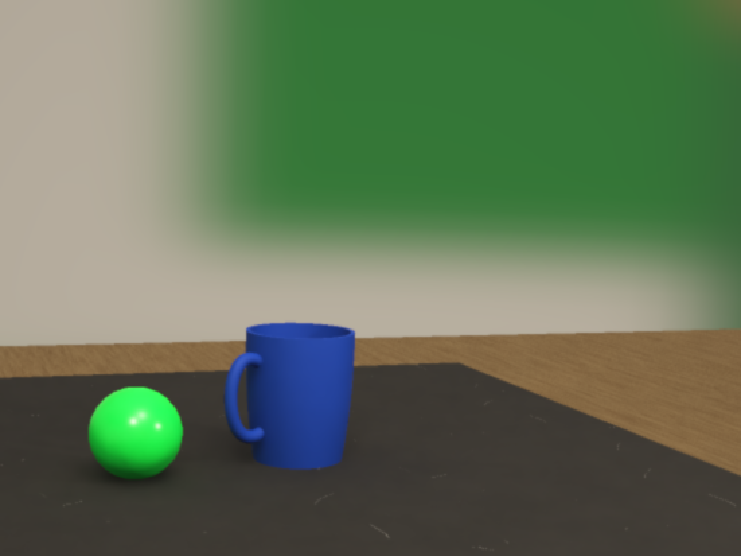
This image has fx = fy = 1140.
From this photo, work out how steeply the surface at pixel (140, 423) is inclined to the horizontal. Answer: ~64 degrees.
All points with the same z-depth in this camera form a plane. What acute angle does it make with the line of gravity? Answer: ~6 degrees.
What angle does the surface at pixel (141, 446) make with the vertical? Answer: ~3 degrees.
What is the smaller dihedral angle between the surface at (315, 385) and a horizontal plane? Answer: ~87 degrees.
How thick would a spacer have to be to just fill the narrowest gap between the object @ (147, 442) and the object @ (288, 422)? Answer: ~3.5 cm.
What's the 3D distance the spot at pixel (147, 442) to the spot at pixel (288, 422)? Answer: ~11.5 cm.
